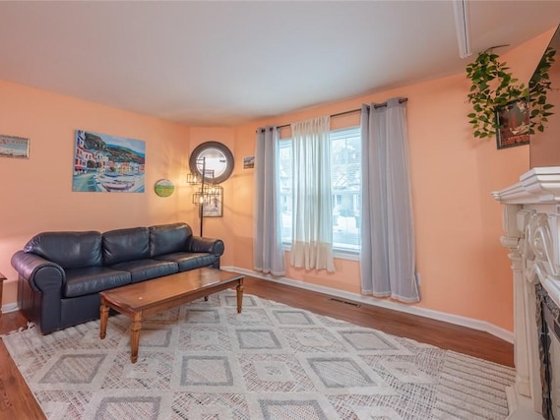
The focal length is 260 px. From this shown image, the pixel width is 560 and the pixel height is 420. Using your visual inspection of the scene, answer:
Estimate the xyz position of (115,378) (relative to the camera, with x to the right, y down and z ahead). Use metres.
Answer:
(-1.09, 1.11, 1.68)

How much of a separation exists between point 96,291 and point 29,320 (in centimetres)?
72

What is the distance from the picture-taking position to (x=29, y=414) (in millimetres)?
1393

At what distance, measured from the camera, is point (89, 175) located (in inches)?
131

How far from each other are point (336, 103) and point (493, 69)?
160 cm

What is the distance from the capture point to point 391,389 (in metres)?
1.66

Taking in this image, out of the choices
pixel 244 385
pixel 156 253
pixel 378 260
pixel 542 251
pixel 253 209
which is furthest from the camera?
pixel 253 209

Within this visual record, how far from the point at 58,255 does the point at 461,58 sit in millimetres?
4421

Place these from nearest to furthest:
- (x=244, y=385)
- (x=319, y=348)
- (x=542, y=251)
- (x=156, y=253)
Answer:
1. (x=542, y=251)
2. (x=244, y=385)
3. (x=319, y=348)
4. (x=156, y=253)

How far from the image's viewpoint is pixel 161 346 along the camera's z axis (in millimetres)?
2063

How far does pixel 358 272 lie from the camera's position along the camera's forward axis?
129 inches

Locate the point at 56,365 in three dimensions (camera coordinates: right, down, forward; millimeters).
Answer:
(-1587, 1104, 1795)

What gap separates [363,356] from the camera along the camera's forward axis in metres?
2.00

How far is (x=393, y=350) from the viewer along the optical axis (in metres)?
2.09

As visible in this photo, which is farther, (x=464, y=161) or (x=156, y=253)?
(x=156, y=253)

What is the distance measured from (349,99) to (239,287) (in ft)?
8.65

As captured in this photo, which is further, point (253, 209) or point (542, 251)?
point (253, 209)

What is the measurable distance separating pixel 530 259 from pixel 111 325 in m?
3.18

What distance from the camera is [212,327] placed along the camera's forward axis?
240cm

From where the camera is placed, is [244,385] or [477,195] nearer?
[244,385]

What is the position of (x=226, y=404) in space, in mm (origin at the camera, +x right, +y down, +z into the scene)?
(-313, 1139, 1504)

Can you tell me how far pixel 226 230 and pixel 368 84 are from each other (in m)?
3.09

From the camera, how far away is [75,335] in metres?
2.20
